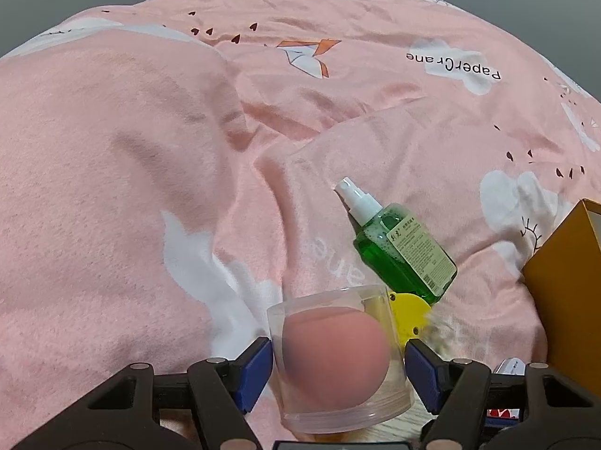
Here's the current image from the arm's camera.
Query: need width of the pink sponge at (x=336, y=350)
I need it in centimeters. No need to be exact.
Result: About 4 centimeters
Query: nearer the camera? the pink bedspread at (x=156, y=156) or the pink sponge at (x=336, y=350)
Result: The pink sponge
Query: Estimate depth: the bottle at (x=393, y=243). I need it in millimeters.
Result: About 258 millimeters
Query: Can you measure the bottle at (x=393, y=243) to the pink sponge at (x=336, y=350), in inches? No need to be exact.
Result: About 6 inches
